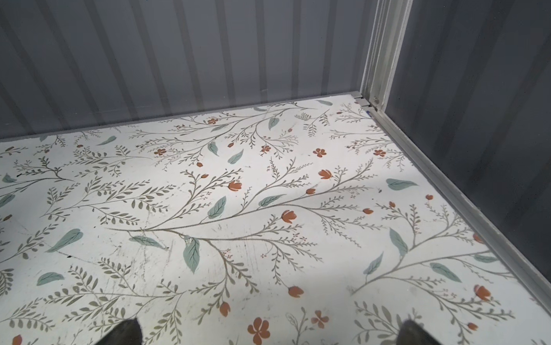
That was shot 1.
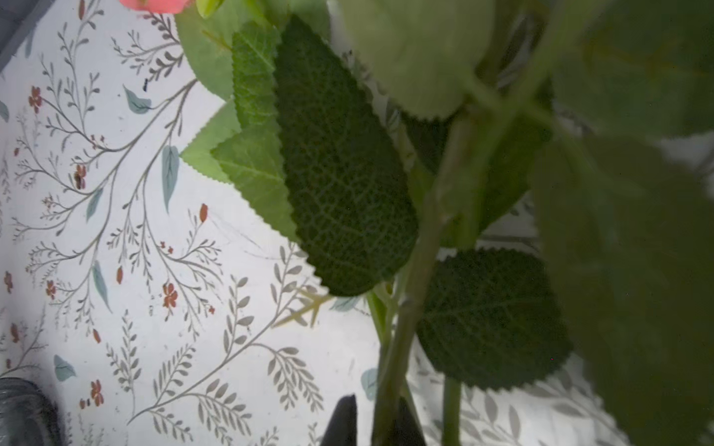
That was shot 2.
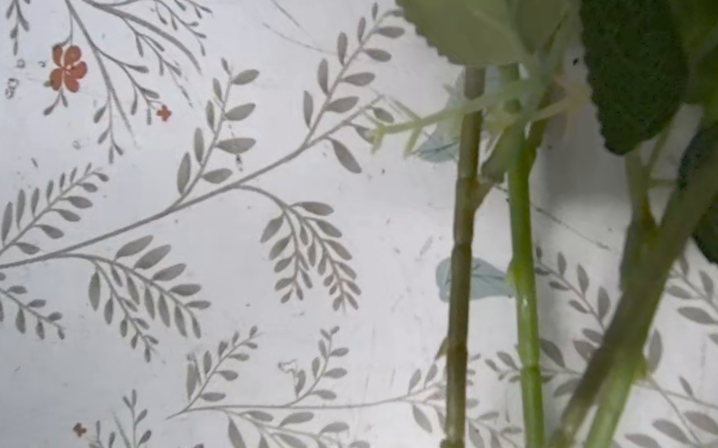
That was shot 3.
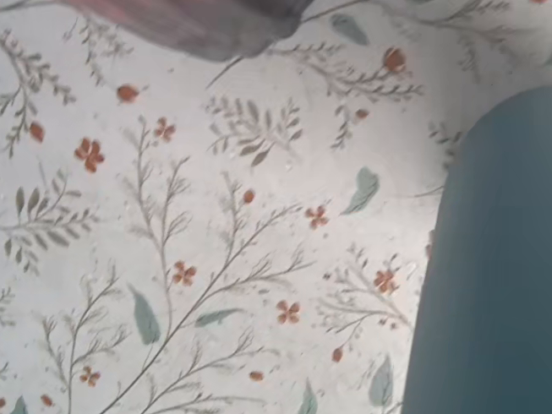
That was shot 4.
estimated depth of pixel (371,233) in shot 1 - 24 centimeters.
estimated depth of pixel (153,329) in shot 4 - 35 centimeters.
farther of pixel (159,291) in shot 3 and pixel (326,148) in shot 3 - Pixel (159,291) in shot 3.
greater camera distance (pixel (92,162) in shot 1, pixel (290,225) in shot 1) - Pixel (92,162) in shot 1.
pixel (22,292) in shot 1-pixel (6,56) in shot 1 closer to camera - Pixel (22,292) in shot 1.
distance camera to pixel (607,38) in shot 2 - 8 centimeters.
